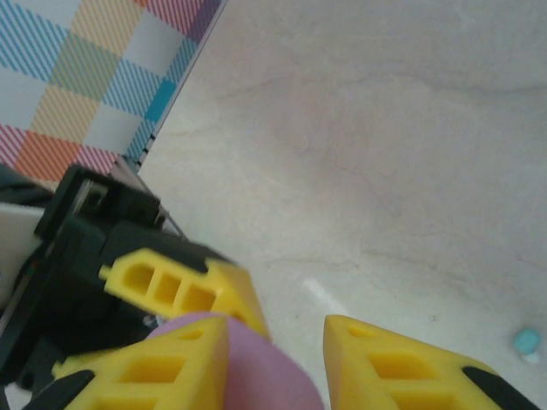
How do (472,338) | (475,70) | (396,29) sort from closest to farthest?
(472,338) < (475,70) < (396,29)

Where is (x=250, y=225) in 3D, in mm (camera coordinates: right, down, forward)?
(-32, 27, 470)

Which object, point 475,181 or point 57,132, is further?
point 57,132

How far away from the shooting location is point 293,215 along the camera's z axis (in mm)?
433

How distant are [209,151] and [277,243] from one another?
0.191 metres

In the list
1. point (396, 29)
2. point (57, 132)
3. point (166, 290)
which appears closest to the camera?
point (166, 290)

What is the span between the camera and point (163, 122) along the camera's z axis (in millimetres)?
613

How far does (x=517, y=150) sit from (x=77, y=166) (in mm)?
346

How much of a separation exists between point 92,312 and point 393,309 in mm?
291

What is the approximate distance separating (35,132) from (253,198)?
391 mm

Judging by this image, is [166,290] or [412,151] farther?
[412,151]

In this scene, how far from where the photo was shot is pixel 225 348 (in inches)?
3.44

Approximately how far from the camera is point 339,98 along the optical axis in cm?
41.5

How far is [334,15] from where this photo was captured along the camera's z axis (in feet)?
1.421

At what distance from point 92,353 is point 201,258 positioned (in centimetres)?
5.8

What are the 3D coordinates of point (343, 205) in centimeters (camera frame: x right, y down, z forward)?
(8.1, 0.1, 39.6)

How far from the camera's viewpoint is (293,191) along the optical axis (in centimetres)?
43.7

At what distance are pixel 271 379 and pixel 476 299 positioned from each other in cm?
28.4

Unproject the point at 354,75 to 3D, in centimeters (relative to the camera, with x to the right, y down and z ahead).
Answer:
(9.7, -15.4, 40.7)

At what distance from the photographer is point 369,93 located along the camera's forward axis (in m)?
0.394

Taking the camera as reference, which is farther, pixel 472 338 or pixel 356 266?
pixel 356 266

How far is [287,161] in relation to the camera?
0.446 meters

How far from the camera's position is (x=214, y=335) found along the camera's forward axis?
7.8cm
